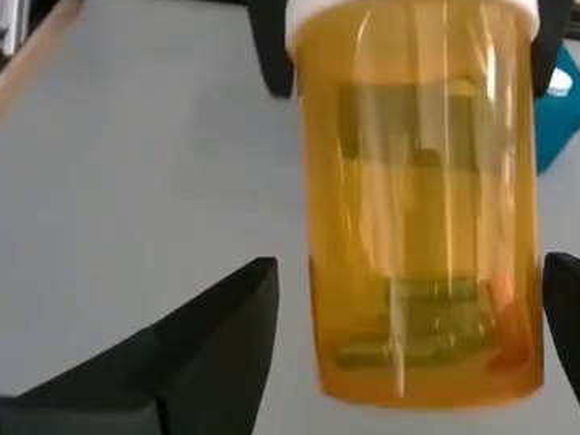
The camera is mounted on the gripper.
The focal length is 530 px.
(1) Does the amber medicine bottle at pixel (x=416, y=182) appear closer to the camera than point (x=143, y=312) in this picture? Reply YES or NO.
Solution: YES
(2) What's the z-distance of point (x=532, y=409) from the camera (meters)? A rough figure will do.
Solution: 0.25
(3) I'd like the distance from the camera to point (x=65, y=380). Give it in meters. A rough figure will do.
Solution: 0.07
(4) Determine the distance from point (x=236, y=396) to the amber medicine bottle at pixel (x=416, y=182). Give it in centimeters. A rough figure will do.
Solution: 4
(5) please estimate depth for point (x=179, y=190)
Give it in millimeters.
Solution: 343
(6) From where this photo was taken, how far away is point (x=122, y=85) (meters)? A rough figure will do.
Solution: 0.42
